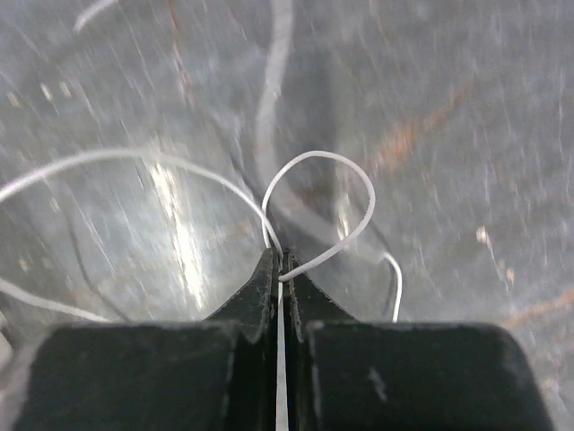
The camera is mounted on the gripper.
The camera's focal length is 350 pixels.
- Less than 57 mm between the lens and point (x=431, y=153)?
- no
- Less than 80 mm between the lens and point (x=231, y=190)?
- no
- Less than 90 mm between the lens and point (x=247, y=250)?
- no
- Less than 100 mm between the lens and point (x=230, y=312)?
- yes
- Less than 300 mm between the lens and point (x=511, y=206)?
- yes
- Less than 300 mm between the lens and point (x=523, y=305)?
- yes
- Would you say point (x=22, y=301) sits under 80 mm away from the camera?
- no
